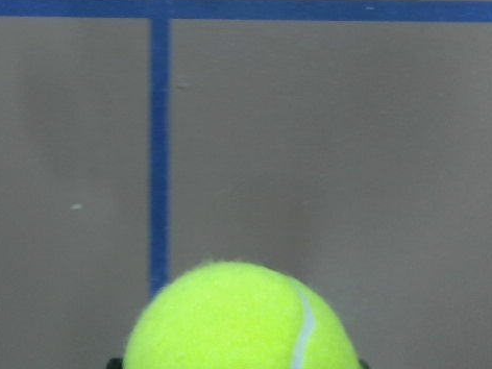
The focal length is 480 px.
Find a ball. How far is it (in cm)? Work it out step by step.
Pixel: (228, 314)
Opposite edges: (141, 315), (336, 315)
Span in pixels = 336 - 141 = 195 px
Actual span ~ 5.3 cm
Depth = focal length * actual span / span in pixels = 480 * 5.3 / 195 = 13.0 cm
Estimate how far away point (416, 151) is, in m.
0.249
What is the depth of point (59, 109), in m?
0.269
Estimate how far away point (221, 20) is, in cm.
25.7
